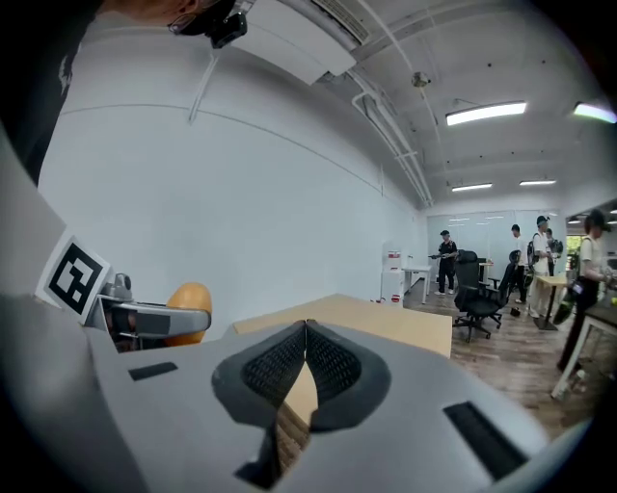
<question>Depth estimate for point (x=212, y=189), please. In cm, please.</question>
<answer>around 67.3 centimetres</answer>
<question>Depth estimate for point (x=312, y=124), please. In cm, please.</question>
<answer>around 114.5 centimetres</answer>
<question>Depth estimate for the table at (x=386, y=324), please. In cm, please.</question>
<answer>around 72.5 centimetres</answer>
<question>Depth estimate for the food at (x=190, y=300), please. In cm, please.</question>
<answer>around 13.4 centimetres</answer>
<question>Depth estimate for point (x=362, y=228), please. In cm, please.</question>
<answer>around 164.4 centimetres</answer>
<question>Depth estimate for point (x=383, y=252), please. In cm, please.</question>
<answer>around 203.3 centimetres</answer>
